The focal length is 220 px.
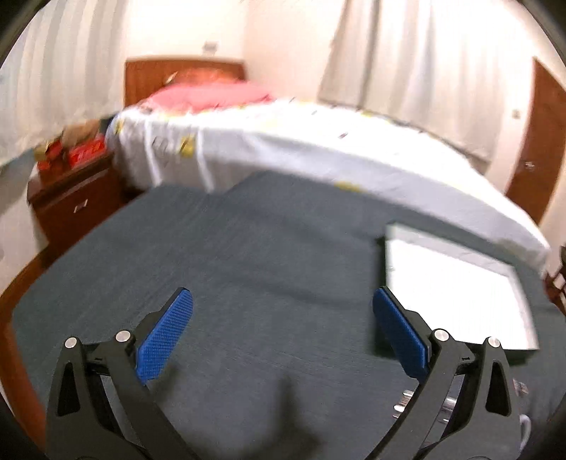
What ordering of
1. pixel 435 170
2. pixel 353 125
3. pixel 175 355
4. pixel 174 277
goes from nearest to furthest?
pixel 175 355 → pixel 174 277 → pixel 435 170 → pixel 353 125

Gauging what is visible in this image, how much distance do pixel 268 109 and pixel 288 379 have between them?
1194 mm

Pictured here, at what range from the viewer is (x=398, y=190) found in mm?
489

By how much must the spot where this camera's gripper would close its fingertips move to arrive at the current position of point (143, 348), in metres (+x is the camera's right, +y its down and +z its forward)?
(-0.050, 0.009, -0.072)

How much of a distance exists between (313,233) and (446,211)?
1.318 ft

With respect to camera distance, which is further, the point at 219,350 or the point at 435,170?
the point at 435,170

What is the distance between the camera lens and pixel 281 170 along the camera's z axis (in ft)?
1.899

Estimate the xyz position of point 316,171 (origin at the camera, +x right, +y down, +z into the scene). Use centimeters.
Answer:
(8.6, -14.8, 55.4)

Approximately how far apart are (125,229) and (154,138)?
24.68 inches

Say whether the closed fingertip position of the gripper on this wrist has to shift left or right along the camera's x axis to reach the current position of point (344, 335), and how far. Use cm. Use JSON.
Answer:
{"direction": "right", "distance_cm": 6.1}

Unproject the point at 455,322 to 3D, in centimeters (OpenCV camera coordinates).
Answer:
(22.6, 12.3, 20.0)

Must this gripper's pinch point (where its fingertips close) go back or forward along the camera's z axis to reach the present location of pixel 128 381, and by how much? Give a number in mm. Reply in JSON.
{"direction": "back", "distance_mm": 90}

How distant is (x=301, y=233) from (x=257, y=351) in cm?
18.5

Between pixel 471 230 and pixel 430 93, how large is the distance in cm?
148.4

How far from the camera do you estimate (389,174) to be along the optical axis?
48.9 cm

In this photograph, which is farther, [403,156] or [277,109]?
[277,109]

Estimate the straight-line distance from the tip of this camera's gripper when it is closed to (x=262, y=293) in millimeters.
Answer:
108

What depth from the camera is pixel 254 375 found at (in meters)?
0.156

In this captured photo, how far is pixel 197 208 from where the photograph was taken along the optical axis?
1.139 ft

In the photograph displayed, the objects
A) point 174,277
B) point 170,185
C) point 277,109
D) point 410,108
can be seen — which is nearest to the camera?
point 174,277

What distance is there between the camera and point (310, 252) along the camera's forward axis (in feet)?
0.948

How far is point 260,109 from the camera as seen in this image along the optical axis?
1.033 m

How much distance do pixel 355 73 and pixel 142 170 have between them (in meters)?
1.695

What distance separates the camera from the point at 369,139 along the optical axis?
0.687 m

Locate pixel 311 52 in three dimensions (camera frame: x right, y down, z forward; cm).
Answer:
(25.1, -156.5, 146.1)

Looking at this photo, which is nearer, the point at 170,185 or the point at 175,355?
the point at 175,355

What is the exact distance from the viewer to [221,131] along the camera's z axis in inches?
24.43
